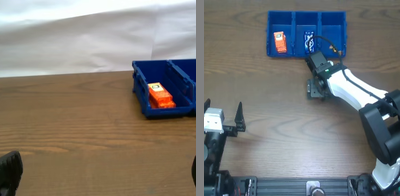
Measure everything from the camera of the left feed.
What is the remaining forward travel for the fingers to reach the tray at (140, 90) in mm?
310
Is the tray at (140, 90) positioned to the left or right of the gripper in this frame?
right
